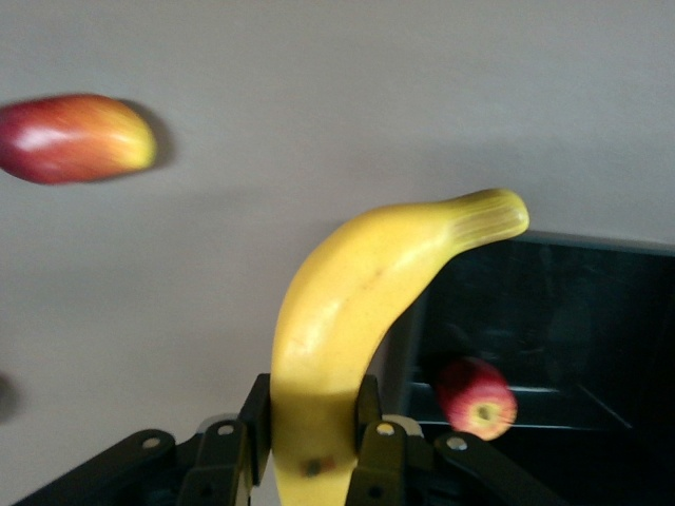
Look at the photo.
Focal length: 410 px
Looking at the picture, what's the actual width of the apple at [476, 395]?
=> 65 mm
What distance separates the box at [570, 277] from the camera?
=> 413 mm
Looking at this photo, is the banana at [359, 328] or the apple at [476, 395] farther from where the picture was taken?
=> the apple
